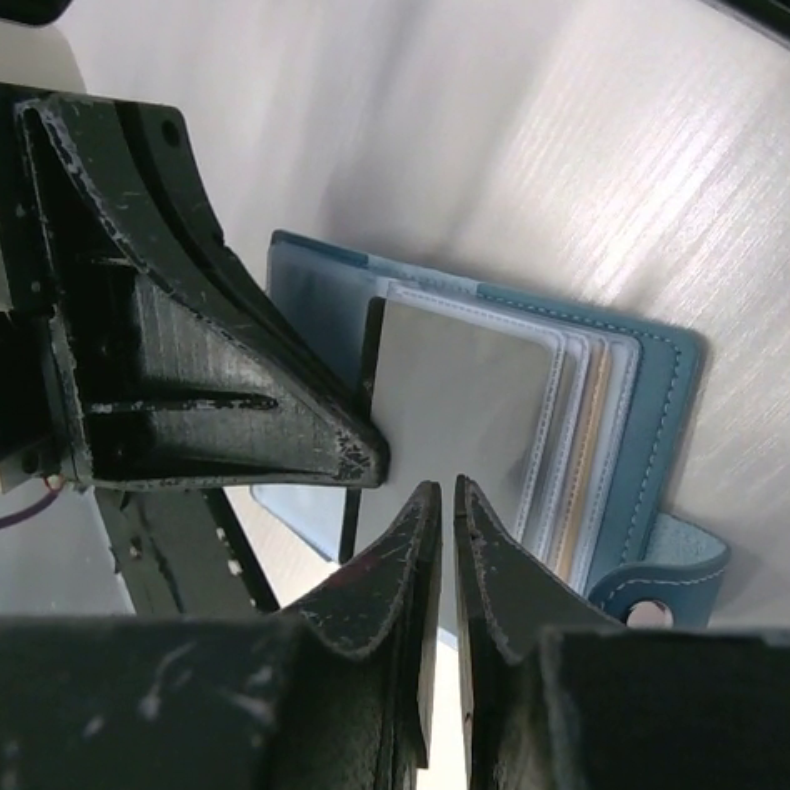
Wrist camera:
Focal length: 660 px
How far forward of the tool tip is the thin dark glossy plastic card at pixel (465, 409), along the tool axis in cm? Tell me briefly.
About 3.1 cm.
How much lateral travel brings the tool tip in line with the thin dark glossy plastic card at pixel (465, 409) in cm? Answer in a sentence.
It's 0.4 cm to the right.
